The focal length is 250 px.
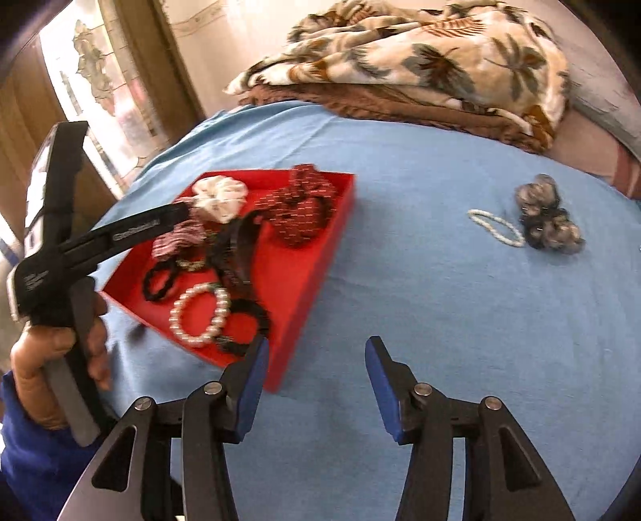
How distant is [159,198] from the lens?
1.322 feet

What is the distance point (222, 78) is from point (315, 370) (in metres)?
1.291

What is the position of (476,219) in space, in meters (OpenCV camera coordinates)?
(0.184, -0.067, 0.236)

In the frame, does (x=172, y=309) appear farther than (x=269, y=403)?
Yes

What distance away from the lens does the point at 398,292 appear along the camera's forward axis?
203mm

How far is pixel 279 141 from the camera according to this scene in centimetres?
44.0

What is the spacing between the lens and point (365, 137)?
0.395 meters

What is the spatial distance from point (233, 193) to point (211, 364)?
0.712 ft

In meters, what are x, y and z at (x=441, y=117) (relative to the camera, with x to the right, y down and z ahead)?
(0.262, -0.335, 0.388)

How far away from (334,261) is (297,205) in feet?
0.241

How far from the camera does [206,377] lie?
177 mm

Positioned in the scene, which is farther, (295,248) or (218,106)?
(218,106)

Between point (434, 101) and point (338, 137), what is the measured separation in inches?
9.00

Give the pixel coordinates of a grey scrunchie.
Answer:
(547, 221)

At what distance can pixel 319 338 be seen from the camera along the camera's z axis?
0.190 meters

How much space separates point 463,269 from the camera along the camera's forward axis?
20.4cm

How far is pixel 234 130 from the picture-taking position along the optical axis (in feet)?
1.752

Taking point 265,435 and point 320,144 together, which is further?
point 320,144
